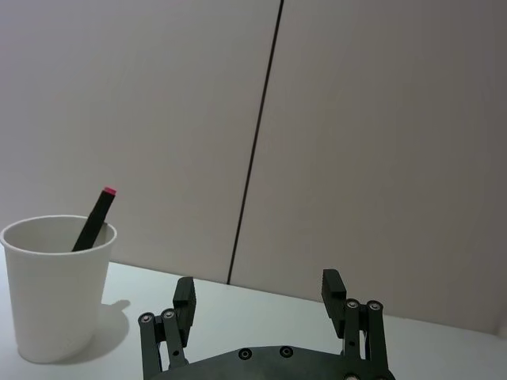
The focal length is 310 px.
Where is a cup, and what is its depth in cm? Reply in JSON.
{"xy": [55, 283], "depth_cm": 25.5}
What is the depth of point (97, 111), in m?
0.41
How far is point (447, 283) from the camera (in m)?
0.46
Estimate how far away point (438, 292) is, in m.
0.47
